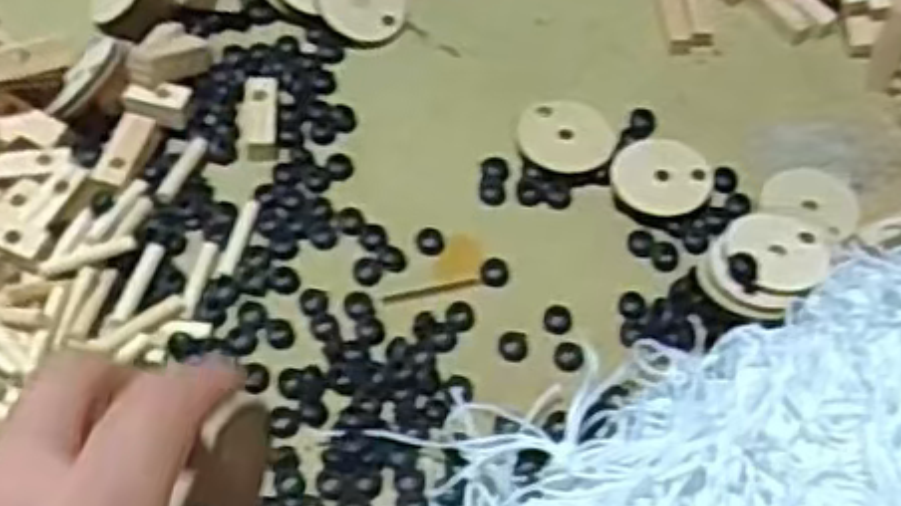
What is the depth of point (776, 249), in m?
0.397
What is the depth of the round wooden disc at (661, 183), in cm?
42.9
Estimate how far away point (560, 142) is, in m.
0.434
